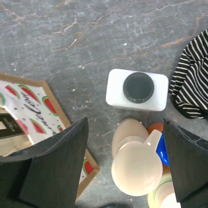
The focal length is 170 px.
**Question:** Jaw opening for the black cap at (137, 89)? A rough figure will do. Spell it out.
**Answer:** three centimetres

